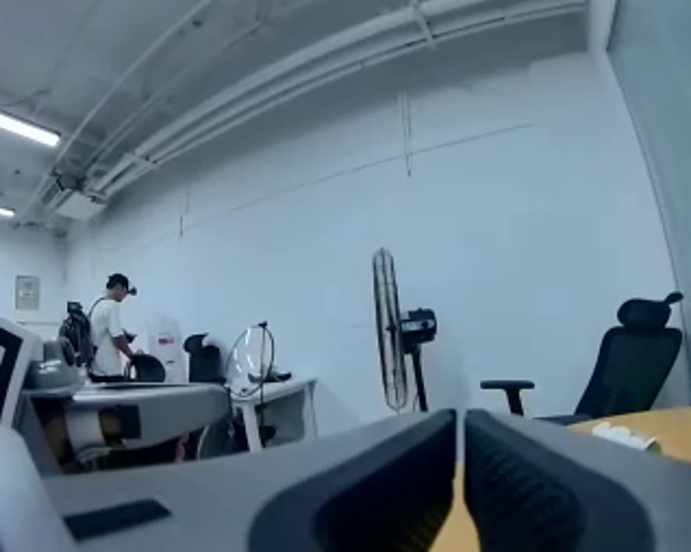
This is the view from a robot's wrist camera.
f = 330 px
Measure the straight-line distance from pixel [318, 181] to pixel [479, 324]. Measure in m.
approximately 1.552 metres
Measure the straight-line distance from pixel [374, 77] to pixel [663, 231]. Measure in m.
approximately 2.289 metres
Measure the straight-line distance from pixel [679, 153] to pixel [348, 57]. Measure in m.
approximately 1.958 metres
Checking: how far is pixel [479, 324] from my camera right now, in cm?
approximately 171.8 centimetres
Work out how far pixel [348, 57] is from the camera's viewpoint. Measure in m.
approximately 1.895 metres
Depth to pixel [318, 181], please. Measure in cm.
approximately 244.9 centimetres
